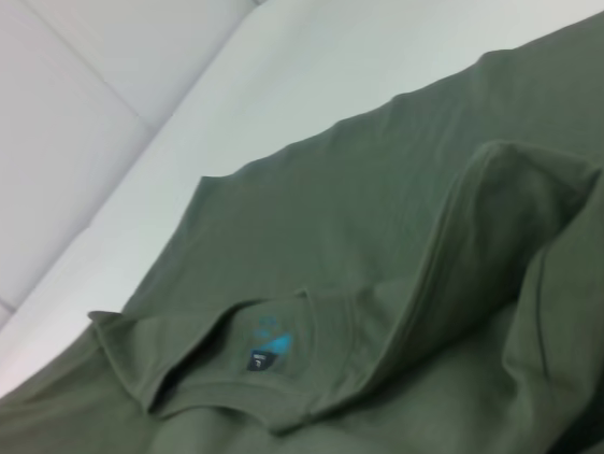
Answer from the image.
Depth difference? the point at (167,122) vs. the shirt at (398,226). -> Looks like 71.3 centimetres.
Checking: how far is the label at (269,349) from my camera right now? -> The depth is 42.1 centimetres.
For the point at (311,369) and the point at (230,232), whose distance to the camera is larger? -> It would be the point at (230,232).
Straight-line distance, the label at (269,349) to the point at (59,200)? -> Close to 67.4 centimetres.
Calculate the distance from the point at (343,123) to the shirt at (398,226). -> That's roughly 20.6 centimetres.
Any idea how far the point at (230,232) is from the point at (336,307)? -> roughly 22.1 centimetres
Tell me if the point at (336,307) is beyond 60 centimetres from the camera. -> no
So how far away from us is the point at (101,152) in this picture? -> 104.8 centimetres.
